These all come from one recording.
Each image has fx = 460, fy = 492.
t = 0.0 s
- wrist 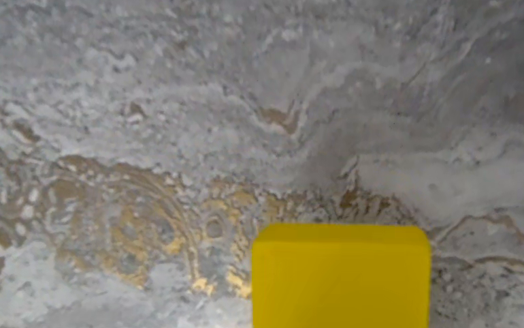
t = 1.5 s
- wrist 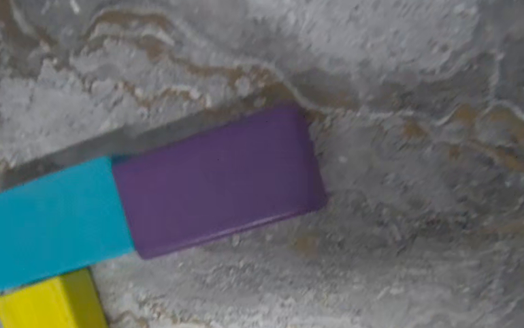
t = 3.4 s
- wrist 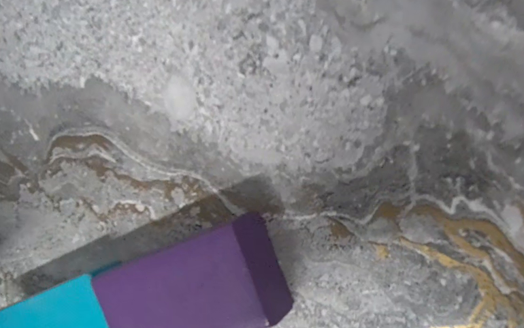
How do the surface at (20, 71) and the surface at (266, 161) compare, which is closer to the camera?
surface at (266, 161)
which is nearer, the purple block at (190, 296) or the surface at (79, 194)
purple block at (190, 296)
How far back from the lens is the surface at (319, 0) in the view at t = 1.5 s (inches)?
5.8
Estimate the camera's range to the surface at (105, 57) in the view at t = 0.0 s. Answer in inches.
4.3
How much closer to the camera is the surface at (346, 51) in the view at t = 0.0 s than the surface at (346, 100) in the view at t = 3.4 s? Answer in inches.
1.0
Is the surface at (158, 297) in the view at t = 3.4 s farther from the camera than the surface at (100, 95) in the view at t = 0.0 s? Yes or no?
yes
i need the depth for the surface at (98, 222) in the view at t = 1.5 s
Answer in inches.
6.3
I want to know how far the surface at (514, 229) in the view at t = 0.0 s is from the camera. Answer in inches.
3.6
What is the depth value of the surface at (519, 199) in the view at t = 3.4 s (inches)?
4.0
